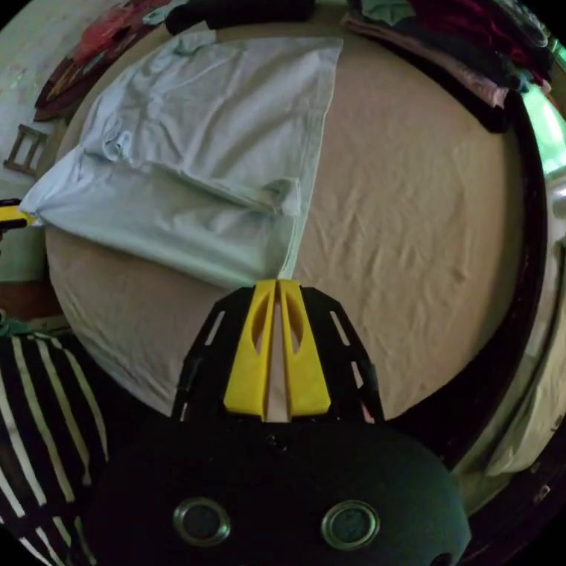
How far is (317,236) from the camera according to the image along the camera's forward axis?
0.207m

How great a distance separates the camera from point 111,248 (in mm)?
244

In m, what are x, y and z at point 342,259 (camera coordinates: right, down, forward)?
(0.060, -0.024, 0.205)

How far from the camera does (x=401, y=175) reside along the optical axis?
0.632ft

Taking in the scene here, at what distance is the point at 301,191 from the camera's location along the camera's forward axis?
7.99 inches

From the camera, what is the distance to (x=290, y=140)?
20.6cm

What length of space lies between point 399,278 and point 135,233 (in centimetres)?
32.4

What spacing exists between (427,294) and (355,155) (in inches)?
6.69

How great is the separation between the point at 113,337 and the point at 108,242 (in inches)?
5.76

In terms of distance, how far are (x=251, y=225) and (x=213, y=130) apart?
0.474 ft

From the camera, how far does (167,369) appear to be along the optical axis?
240 millimetres

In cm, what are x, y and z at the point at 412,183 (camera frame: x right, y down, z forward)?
(14.4, -10.9, 19.1)

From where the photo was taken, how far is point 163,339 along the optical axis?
0.238 meters

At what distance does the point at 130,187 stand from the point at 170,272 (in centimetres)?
15.0

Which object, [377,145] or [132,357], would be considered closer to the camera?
[377,145]

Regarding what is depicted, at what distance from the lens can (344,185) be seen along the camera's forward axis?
20.1 cm

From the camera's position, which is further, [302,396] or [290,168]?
[290,168]

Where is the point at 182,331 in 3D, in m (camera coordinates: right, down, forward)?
(-0.122, 0.060, 0.233)

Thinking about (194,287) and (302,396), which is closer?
(302,396)

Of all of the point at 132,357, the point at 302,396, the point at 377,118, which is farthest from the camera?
the point at 132,357

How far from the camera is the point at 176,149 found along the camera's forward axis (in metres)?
0.224

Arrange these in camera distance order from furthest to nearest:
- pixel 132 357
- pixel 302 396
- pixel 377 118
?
pixel 132 357 → pixel 377 118 → pixel 302 396

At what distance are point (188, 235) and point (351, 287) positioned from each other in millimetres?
186
